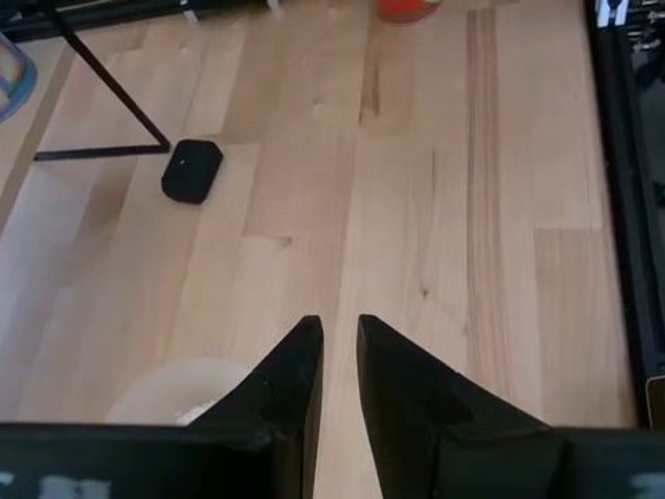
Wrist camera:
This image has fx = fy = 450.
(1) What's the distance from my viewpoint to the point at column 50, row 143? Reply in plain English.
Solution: It's 51.1 cm away.
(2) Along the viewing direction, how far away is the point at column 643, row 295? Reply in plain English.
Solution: The depth is 31.2 cm.
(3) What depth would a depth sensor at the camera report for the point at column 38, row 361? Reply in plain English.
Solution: That's 39.1 cm.
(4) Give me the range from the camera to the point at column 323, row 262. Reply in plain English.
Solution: Depth: 37.2 cm.
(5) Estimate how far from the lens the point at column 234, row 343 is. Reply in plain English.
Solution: The camera is 35.9 cm from the point at column 234, row 343.
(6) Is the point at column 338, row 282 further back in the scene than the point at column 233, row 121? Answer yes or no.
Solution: No.
